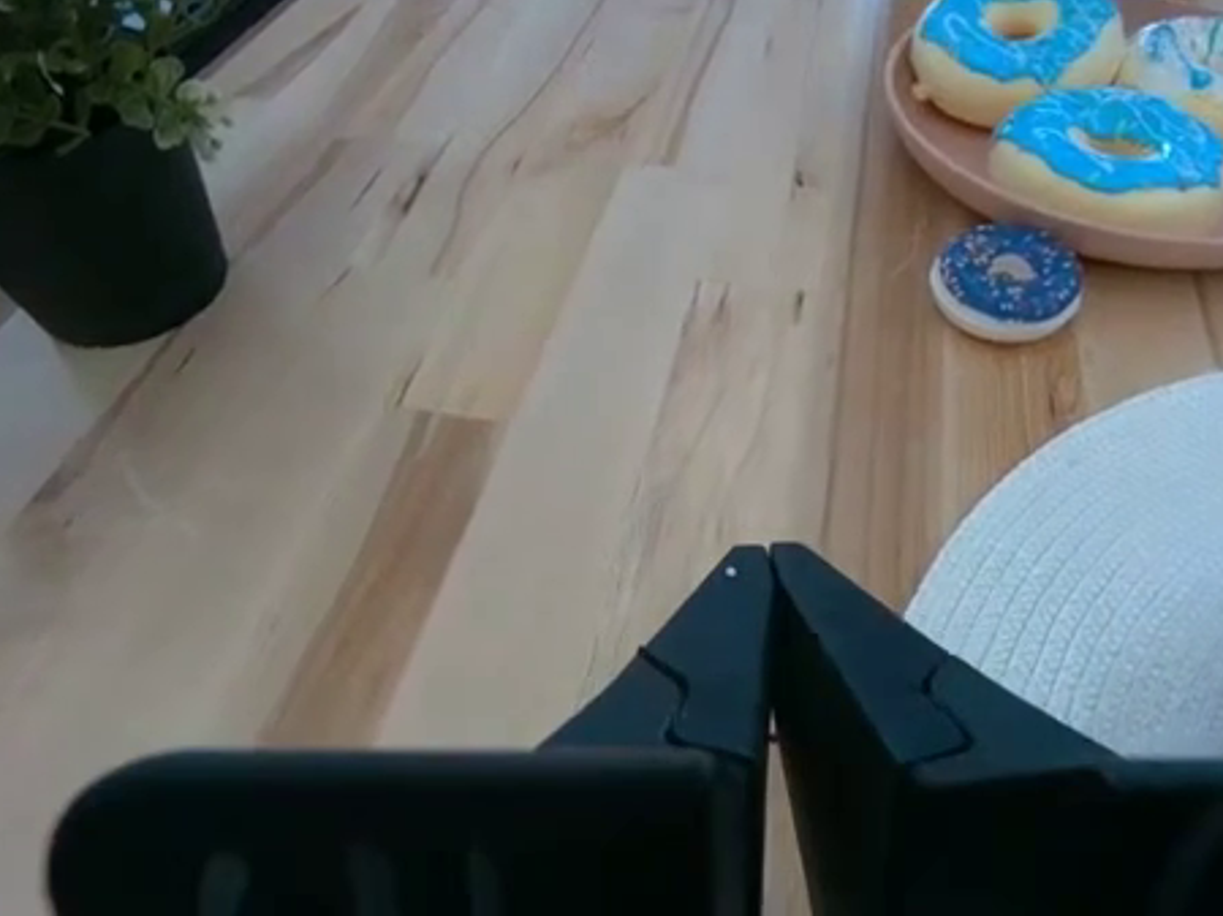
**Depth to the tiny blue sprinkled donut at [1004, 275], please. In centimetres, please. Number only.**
29

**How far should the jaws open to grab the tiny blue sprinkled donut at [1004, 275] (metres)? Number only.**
0.05

